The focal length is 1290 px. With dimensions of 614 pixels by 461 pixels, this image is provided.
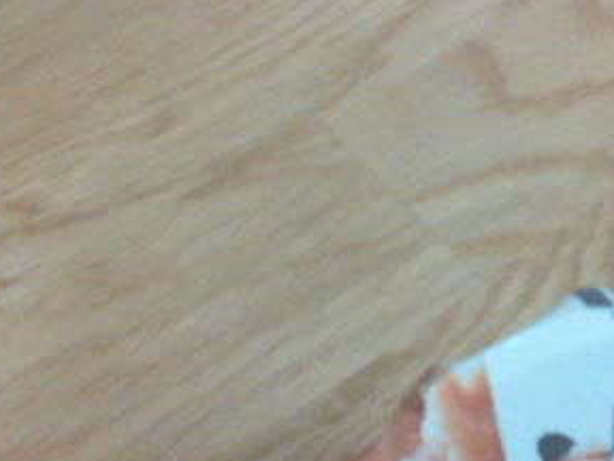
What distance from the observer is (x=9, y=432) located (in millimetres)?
250

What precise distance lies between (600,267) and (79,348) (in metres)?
0.108

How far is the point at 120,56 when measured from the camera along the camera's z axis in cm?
30.4

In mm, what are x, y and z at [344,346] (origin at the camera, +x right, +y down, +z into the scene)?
(7, 23, 258)

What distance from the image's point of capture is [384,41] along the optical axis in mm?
306

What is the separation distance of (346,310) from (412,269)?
17 mm

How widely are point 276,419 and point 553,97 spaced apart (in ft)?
0.335

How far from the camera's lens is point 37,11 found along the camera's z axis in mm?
312

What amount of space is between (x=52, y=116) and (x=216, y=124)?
0.036 m

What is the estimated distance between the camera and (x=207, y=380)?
0.837 feet

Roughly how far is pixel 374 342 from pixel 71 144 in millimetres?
82

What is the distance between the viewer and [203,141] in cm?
29.0

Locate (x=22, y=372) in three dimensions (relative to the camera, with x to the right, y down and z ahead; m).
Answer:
(-0.055, 0.028, 0.257)

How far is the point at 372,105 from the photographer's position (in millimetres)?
295

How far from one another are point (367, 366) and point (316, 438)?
1.9 cm

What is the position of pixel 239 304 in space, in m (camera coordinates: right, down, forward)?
(-0.014, 0.015, 0.265)

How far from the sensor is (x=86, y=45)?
1.004ft

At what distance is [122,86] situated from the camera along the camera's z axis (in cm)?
29.9
